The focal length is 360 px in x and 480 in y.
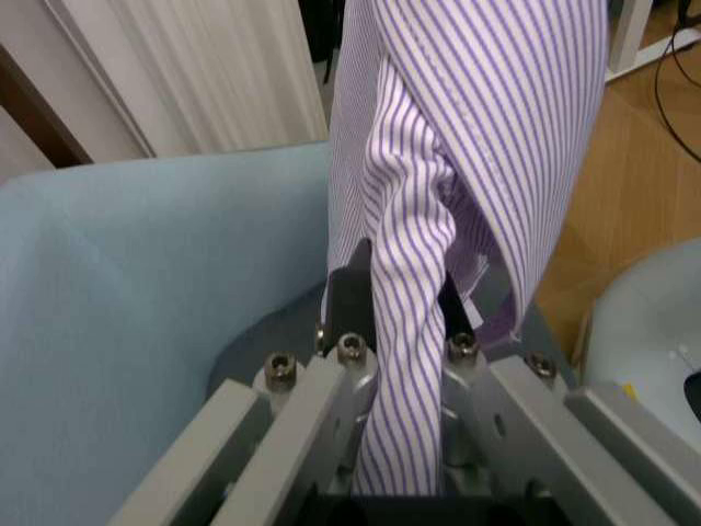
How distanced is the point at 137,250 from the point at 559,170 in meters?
0.577

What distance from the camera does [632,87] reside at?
1.289 m

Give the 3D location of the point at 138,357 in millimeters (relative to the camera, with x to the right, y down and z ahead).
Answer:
(-320, 106, 538)

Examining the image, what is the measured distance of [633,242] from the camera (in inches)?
40.48

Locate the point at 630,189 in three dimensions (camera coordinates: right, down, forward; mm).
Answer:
(891, -180, 1107)

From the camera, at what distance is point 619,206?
3.572ft

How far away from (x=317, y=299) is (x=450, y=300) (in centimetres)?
58.2

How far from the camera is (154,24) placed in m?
0.847

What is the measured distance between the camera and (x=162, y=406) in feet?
1.850

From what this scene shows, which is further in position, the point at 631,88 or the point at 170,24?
the point at 631,88

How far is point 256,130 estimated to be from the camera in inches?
44.01

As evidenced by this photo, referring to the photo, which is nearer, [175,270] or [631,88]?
[175,270]

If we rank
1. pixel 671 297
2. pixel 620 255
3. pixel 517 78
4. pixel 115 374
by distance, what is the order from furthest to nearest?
1. pixel 620 255
2. pixel 671 297
3. pixel 115 374
4. pixel 517 78

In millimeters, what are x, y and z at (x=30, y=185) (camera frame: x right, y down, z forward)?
(-460, -86, 508)

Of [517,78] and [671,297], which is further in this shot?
[671,297]

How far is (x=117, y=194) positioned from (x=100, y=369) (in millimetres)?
192

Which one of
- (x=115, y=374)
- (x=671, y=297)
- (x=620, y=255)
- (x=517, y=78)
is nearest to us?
(x=517, y=78)

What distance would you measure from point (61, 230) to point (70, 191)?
5.1 centimetres

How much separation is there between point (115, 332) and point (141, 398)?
0.272ft

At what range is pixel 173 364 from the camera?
0.597m

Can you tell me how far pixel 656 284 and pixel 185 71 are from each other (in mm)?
1166

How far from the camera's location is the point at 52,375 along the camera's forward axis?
1.376 ft

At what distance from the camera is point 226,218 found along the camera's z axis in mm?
566
